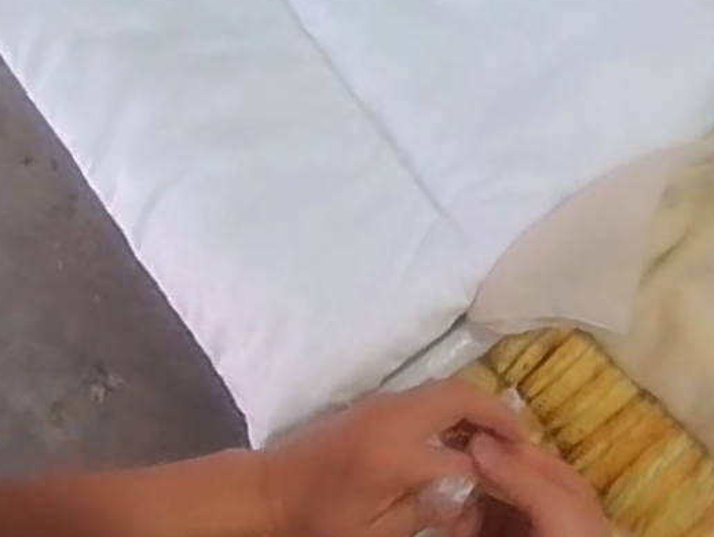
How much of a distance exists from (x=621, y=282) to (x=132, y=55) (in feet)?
1.375

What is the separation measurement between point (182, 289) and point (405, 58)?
0.250m

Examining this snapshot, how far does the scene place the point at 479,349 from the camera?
621 mm

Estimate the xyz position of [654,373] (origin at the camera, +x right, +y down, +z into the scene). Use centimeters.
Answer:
(22.2, 7.7, 60.0)

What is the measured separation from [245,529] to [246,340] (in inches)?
6.32

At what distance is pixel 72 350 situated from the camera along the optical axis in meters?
1.667

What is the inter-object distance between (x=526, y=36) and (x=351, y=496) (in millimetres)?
368

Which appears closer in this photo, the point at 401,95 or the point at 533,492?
the point at 533,492

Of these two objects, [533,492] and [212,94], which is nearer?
[533,492]

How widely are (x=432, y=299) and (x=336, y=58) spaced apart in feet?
0.739

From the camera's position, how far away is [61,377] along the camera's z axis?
1659 millimetres

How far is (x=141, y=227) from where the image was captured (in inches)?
25.68

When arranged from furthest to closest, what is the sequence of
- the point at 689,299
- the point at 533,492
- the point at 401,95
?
1. the point at 401,95
2. the point at 689,299
3. the point at 533,492

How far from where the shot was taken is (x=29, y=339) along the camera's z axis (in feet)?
5.527

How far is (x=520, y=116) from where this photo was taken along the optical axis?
60.7 cm

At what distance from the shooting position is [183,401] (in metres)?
1.605

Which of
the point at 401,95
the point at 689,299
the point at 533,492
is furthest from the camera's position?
the point at 401,95

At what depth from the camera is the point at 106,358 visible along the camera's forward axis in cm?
165.5

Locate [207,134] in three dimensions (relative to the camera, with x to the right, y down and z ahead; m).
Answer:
(-0.114, -0.106, 0.639)

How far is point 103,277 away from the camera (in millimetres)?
1685

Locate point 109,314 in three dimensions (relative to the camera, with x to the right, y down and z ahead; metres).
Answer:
(-0.475, 0.081, 1.669)

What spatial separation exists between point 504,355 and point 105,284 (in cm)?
120.5
